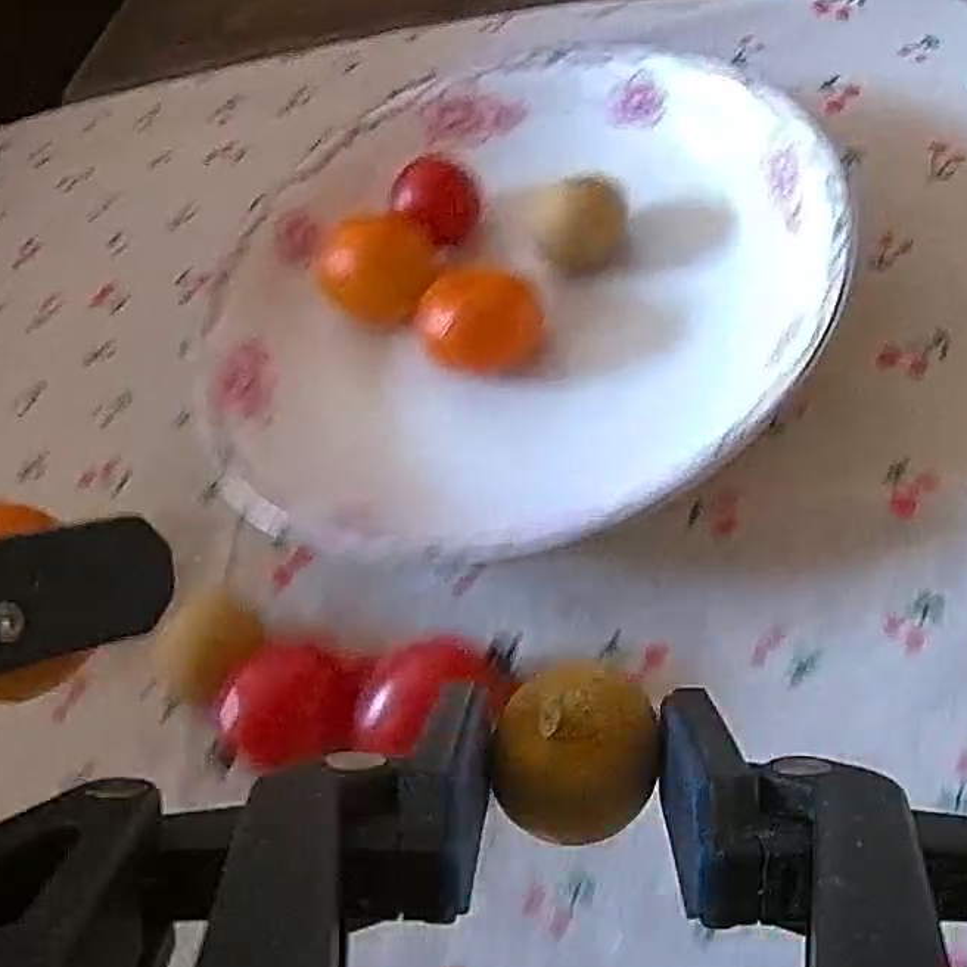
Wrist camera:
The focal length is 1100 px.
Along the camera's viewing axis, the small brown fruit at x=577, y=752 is 12.9 centimeters out.
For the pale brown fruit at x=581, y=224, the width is 2.6 centimeters.
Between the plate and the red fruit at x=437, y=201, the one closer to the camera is the plate.
